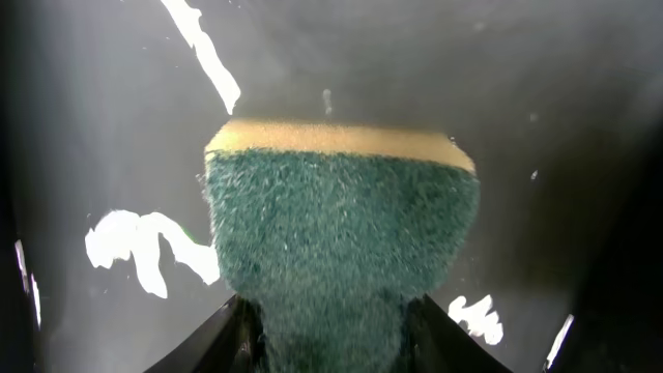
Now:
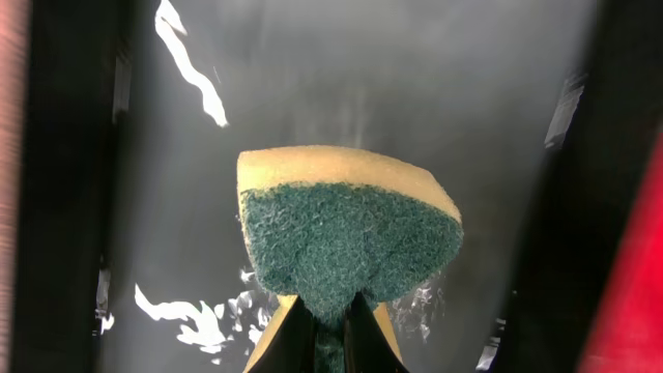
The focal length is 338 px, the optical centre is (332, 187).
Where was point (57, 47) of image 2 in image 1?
out of view
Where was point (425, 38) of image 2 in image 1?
out of view
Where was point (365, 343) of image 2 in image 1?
on the gripper
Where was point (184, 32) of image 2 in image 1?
out of view
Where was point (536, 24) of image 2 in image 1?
out of view
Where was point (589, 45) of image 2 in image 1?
out of view
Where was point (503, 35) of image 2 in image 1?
out of view
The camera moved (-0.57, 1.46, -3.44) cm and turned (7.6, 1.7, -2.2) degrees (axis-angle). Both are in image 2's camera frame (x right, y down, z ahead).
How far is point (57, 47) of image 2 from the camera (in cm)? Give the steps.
Match in image 1: out of view, so can't triangulate
Depth by eye ≈ 9.7 cm
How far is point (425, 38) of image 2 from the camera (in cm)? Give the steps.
Match in image 1: out of view, so can't triangulate
Depth by eye ≈ 11.7 cm
